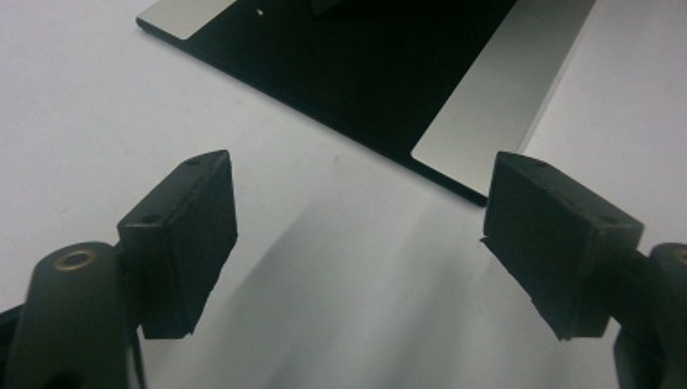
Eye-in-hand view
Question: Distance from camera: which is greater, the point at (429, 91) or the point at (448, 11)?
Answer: point at (448, 11)

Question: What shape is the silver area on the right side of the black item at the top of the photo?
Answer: It is a long, straight-sided strip.

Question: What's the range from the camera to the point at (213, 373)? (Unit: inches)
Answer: 3.8

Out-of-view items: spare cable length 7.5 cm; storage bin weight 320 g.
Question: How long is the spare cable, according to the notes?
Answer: The spare cable is 7.5 cm long.

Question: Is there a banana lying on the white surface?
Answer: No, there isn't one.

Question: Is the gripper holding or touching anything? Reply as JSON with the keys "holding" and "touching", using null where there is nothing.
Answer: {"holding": null, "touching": null}

